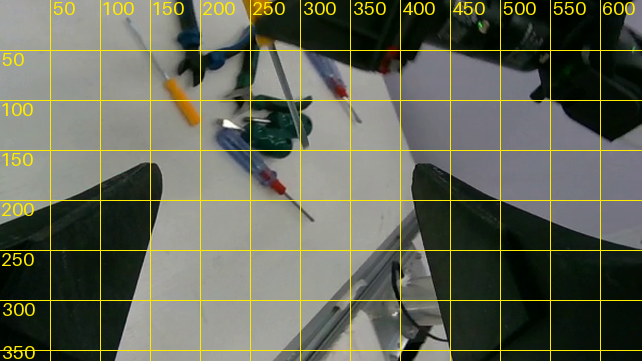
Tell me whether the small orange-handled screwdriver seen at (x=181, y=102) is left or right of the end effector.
left

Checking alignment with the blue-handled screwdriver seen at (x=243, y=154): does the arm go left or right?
left

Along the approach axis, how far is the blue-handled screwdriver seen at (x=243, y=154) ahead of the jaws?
0.176 meters

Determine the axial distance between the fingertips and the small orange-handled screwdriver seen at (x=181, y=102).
0.191 meters

